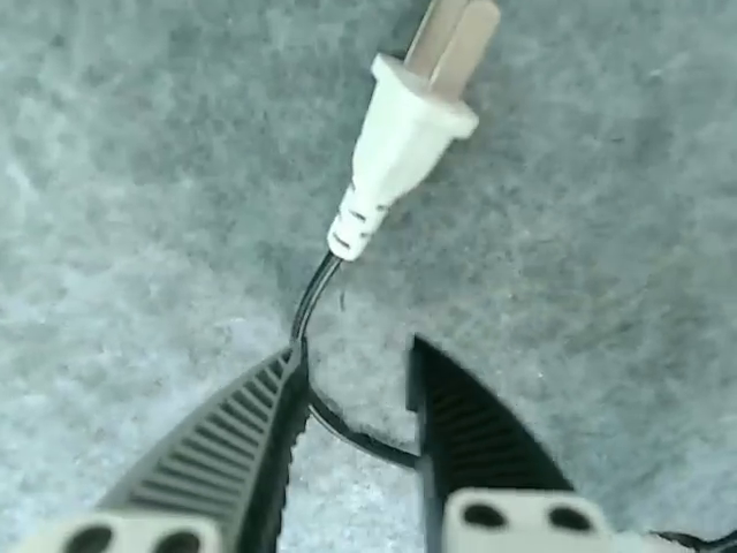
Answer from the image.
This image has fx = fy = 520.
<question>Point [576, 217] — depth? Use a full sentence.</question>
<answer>Relative to the camera, point [576, 217] sits at a depth of 131 mm.</answer>
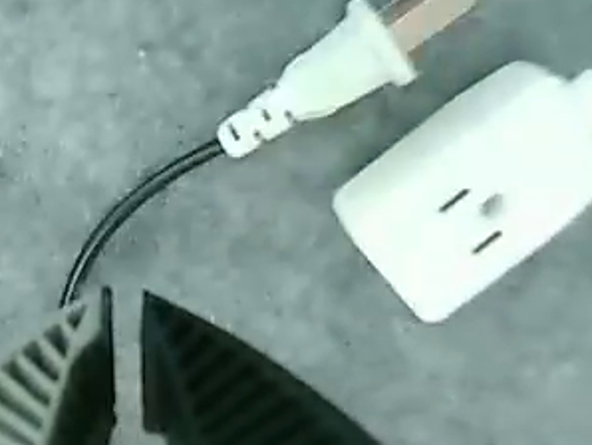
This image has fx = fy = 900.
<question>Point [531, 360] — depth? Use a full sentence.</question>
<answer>Relative to the camera, point [531, 360] sits at a depth of 223 mm.</answer>
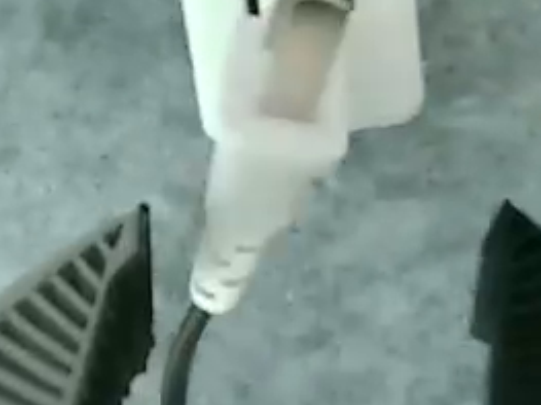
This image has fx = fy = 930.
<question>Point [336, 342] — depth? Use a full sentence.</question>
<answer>Relative to the camera, point [336, 342] sits at a depth of 155 mm.</answer>
